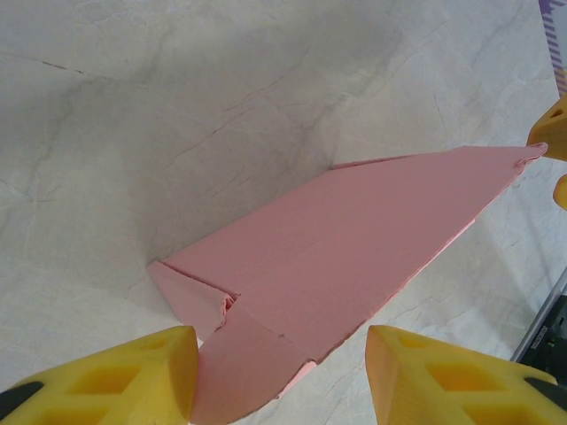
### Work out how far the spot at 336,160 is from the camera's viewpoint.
27.2 cm

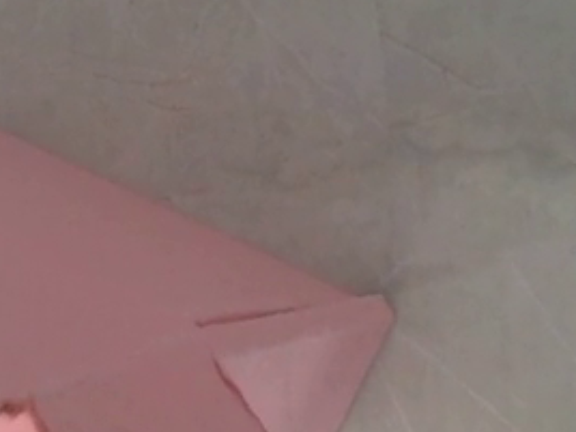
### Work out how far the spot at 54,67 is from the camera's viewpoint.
23.7 cm

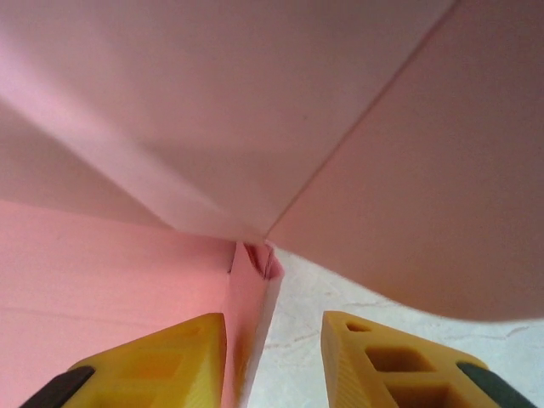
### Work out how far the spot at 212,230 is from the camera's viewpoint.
11.8 cm

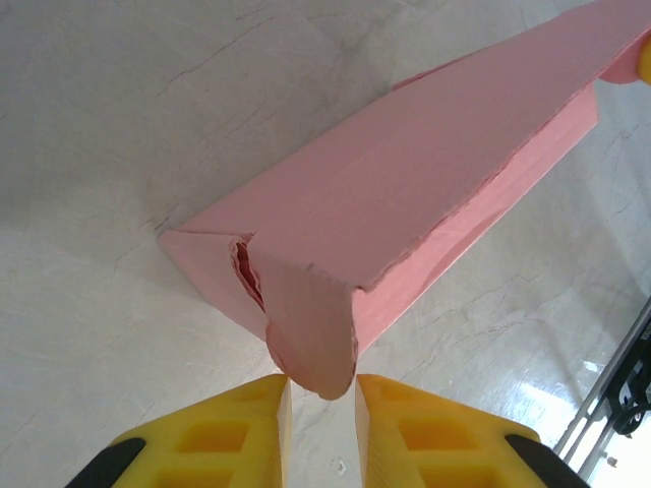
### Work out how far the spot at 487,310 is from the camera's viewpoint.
28.8 cm

